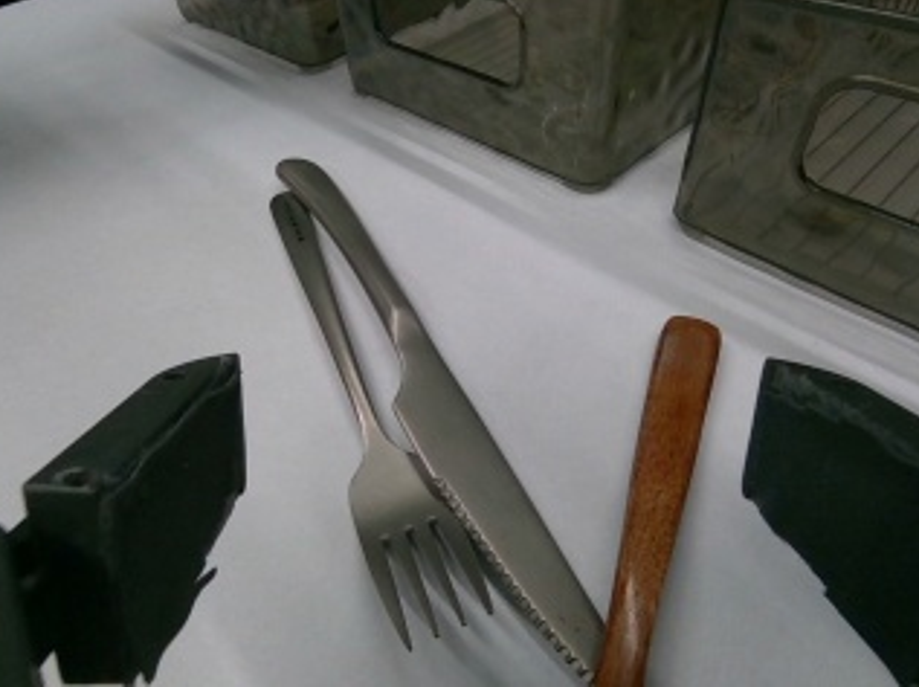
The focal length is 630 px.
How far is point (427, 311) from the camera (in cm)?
20.2
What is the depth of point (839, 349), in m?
0.17
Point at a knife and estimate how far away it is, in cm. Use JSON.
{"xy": [476, 485], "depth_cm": 15.4}
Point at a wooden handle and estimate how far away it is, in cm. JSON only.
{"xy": [685, 360], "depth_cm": 17.0}
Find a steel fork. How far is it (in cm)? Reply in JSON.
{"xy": [407, 526], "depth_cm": 15.1}
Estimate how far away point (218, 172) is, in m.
0.28
